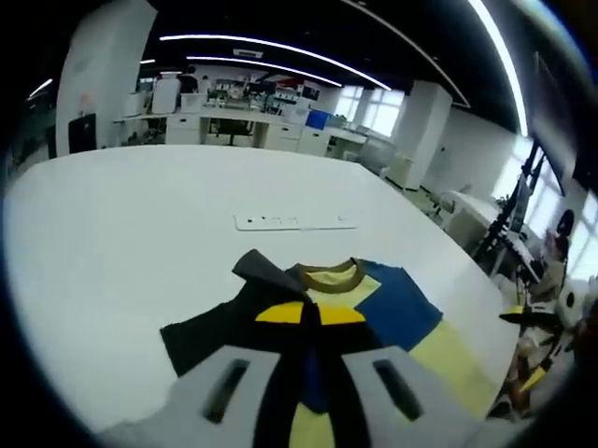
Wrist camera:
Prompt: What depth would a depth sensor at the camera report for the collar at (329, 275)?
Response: Around 32.8cm.

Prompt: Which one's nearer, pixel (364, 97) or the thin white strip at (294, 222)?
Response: The thin white strip at (294, 222).

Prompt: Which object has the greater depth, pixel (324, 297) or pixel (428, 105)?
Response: Pixel (428, 105).

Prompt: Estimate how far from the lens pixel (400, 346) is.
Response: Around 22.9cm.

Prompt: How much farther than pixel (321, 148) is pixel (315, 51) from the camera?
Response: Around 127.6cm.

